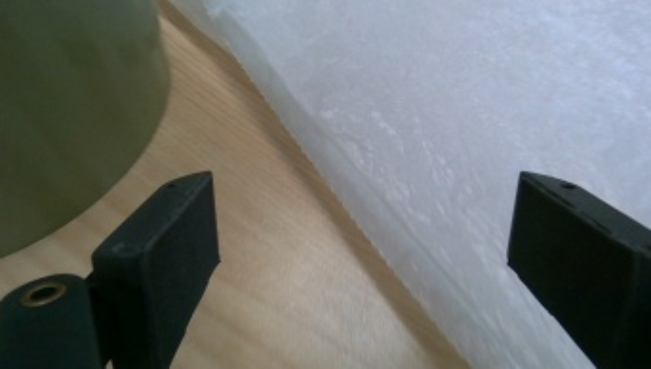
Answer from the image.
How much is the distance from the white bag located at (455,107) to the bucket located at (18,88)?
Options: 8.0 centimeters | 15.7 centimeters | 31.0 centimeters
15.7 centimeters
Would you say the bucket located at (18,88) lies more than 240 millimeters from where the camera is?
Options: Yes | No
No
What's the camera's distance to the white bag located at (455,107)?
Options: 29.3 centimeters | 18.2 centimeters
18.2 centimeters
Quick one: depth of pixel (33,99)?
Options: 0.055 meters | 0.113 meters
0.113 meters
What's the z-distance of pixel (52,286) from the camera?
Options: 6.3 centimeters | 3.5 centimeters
6.3 centimeters
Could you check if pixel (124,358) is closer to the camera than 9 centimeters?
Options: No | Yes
Yes
